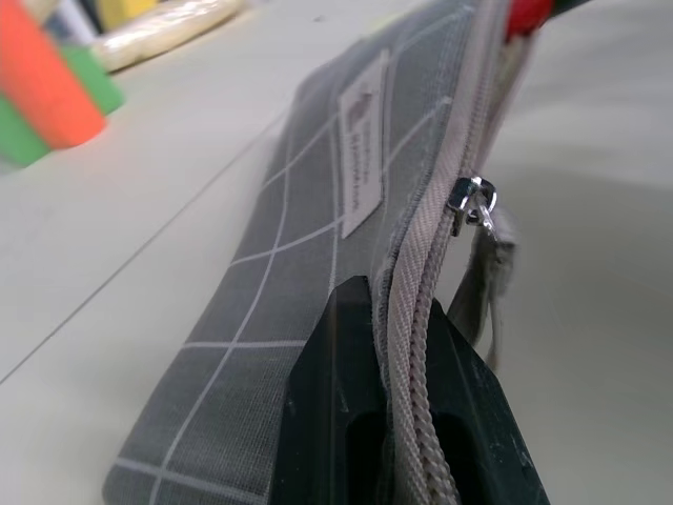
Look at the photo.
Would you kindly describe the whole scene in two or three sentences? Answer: A dark gripper is closed around the zippered edge of a grey fabric pouch with a pale grid pattern and a white label. The pouch is over a white surface with a thin dark line running across it. Blurry orange, green, yellow and cream-coloured objects can be seen in the upper left, and something red is at the top right.
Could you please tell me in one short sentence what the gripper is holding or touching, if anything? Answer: The gripper is holding the zippered edge of a grey fabric pouch.
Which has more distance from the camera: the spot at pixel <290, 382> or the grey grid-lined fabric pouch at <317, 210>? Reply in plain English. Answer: Between the grey grid-lined fabric pouch at <317, 210> and the spot at pixel <290, 382>, the one lying at greater depth is the grey grid-lined fabric pouch at <317, 210>.
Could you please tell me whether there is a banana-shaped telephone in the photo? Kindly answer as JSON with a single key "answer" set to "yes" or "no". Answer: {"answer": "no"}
